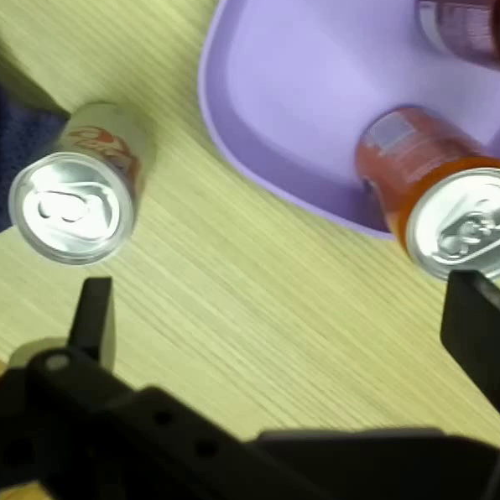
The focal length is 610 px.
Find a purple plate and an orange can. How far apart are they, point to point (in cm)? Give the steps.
Purple plate: at (320, 58), depth ≈ 32.8 cm
Orange can: at (458, 200), depth ≈ 24.6 cm
Difference in the image plane ≈ 8.8 cm
Depth difference = 32.8 - 24.6 = 8.2 cm
Straight-line distance = √(difference in the image plane² + depth difference²) = √(8.8² + 8.2²) = 12.0 cm
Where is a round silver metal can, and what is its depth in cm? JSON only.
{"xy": [473, 230], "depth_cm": 25.1}
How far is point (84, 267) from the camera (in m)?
0.387
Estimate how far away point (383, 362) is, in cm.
39.5
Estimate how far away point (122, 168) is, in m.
0.268
